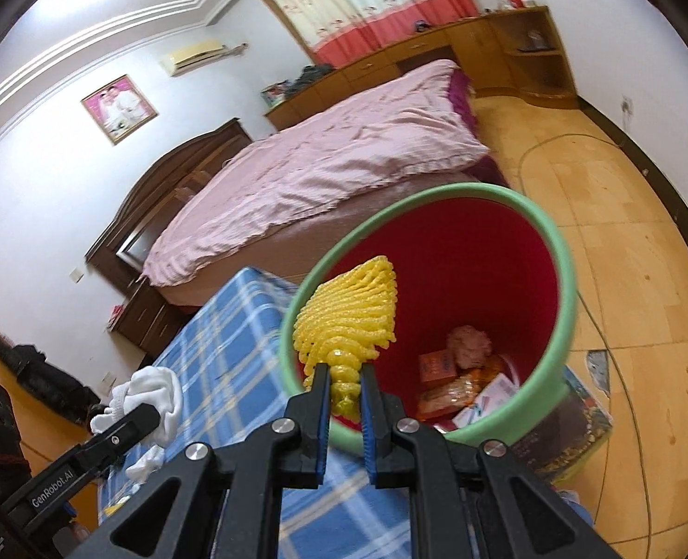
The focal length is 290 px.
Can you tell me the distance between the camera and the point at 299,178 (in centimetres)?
85.1

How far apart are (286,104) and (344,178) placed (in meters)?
2.93

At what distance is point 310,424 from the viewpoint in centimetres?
7.7

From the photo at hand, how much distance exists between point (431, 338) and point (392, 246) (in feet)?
0.55

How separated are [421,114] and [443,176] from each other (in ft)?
0.71

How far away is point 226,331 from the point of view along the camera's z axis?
0.37 m

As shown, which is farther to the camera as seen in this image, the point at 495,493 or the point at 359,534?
the point at 359,534

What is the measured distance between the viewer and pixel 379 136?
0.70m

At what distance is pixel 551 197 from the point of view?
921 millimetres

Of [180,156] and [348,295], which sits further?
[180,156]

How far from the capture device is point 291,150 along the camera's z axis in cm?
147.2

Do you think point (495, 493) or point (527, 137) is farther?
point (527, 137)

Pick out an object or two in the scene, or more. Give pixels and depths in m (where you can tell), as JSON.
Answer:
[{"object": "red bucket", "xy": [569, 302], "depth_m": 0.129}, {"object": "yellow foam net", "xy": [349, 323]}, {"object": "yellow wooden floor", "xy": [620, 237]}]

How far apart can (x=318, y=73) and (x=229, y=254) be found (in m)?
2.65

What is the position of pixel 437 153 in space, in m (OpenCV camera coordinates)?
(0.200, -0.275, 0.549)

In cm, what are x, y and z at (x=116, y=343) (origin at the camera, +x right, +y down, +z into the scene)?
(-171.4, 44.0, 159.4)

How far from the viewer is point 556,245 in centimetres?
15.1

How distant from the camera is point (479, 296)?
0.33 metres
